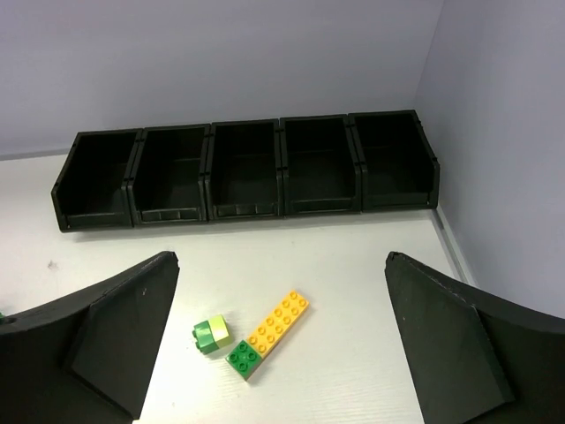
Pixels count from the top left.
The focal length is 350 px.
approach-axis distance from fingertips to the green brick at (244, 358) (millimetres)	59
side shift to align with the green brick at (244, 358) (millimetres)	43 left
